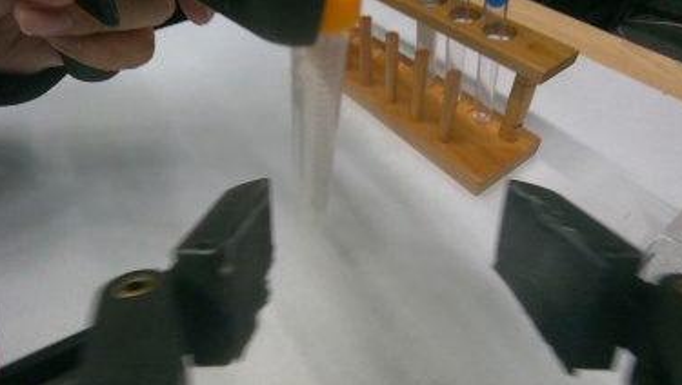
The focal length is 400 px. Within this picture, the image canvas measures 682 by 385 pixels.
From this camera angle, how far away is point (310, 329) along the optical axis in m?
0.218

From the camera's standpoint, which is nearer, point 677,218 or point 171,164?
point 677,218

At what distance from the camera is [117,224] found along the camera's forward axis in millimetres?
272

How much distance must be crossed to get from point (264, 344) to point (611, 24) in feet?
5.670

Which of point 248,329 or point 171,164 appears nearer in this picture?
point 248,329

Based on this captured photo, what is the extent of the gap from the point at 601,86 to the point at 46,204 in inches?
18.08

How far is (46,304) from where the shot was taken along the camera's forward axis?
0.236 meters

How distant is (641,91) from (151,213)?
1.344ft

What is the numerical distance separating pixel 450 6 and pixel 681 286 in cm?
24.4

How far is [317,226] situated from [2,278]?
0.198 m

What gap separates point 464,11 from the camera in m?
0.265

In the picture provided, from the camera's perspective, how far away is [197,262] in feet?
0.223

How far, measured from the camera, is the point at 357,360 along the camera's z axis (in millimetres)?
206

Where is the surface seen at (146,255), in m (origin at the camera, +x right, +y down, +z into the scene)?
(-0.125, 0.040, 0.255)

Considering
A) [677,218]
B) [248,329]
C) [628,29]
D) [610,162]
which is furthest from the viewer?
[628,29]

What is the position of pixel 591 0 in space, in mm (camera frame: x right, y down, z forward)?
(875, -670, 1345)

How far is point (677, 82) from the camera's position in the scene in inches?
14.64

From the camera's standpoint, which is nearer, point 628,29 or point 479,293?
point 479,293

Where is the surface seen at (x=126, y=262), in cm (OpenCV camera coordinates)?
(-13.6, 4.4, 25.2)

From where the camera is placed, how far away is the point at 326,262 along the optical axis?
0.245 meters

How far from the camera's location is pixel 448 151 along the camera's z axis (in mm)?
280

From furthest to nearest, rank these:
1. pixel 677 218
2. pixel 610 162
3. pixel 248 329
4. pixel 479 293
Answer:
1. pixel 610 162
2. pixel 479 293
3. pixel 677 218
4. pixel 248 329

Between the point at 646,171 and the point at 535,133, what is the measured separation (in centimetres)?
7.9
